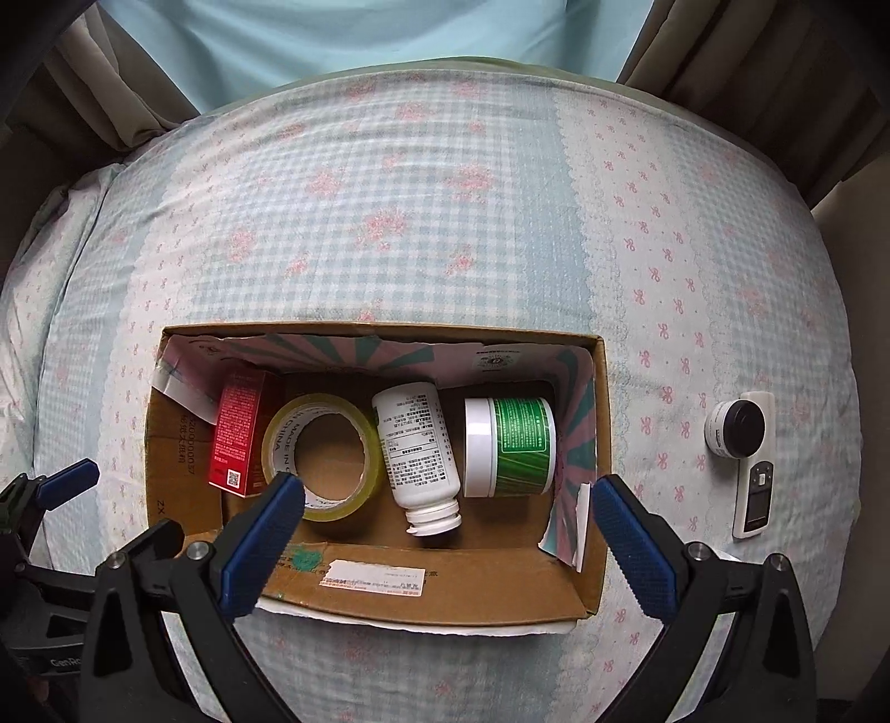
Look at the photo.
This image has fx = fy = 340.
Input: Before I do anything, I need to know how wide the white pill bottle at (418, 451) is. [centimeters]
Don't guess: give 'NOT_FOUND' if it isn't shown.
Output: 4.8
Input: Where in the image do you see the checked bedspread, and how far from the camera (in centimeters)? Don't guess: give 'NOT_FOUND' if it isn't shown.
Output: (445, 223), 31.0 cm
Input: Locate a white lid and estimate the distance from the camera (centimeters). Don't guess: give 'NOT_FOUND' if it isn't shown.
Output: (478, 447), 20.3 cm
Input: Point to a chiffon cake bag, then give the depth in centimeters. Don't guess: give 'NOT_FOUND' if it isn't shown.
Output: NOT_FOUND
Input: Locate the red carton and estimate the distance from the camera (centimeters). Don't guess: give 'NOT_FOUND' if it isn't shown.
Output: (240, 440), 23.5 cm
